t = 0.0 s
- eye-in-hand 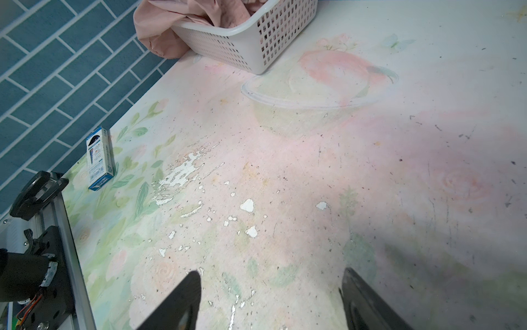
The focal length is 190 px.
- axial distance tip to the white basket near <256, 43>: 31 cm
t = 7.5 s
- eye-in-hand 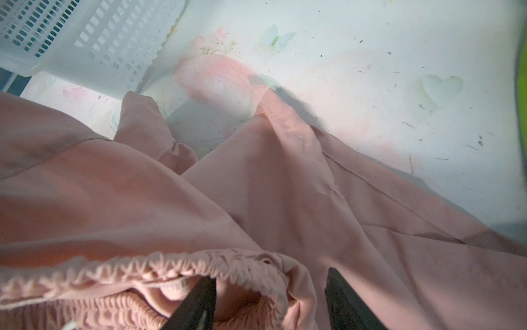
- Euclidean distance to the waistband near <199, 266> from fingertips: 3 cm
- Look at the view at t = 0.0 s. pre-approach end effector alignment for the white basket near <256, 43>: left 1 cm; up 13 cm
